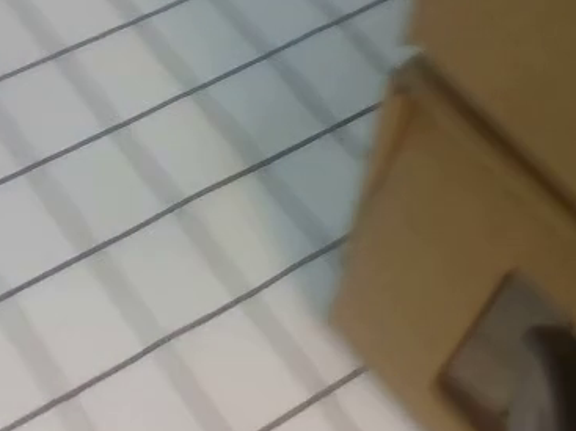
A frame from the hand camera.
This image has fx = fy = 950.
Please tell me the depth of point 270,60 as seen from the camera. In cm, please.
The depth is 44.7cm.
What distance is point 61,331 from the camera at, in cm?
Roughly 36.5cm from the viewpoint.
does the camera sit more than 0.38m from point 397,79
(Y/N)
N
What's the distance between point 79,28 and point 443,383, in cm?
Around 24.8cm, point to point.
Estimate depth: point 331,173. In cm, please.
Estimated at 41.4cm.
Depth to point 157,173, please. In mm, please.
408mm, roughly.
